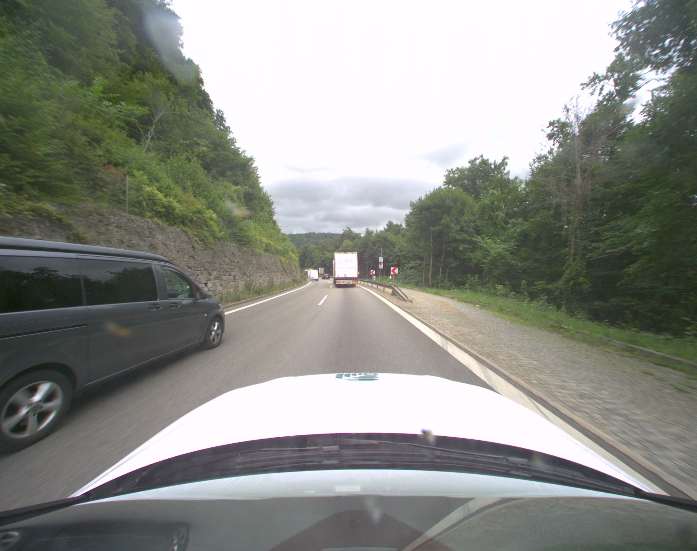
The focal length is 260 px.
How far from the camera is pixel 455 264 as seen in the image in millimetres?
30343

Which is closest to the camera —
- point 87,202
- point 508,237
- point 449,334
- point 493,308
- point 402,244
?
point 449,334

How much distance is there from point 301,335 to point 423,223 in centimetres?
3260

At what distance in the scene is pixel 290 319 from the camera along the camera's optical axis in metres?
9.12

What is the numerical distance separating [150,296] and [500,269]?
25.2 meters

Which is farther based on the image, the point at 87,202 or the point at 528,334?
the point at 87,202

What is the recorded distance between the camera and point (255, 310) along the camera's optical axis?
1184cm

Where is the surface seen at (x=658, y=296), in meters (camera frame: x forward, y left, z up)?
(14.09, -16.51, -1.21)

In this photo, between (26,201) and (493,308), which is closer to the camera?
(26,201)

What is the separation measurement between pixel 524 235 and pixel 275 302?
884 inches

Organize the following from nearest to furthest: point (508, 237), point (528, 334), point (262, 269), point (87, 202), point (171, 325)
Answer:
point (171, 325), point (528, 334), point (87, 202), point (262, 269), point (508, 237)

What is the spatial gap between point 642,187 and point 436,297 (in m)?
12.5

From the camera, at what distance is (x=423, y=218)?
33.9 metres

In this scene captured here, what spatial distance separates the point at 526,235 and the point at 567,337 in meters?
20.0

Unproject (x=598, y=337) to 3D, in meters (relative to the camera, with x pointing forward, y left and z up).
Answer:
(7.01, -6.59, -1.68)

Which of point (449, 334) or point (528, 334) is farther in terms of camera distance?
point (528, 334)

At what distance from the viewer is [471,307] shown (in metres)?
15.0

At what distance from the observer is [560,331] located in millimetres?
8146

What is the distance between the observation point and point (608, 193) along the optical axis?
51.9 feet

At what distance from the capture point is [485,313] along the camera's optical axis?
12131mm

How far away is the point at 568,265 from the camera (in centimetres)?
1548

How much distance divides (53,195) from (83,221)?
93 centimetres

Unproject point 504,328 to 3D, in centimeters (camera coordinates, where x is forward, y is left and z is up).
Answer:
(821, -475, -170)
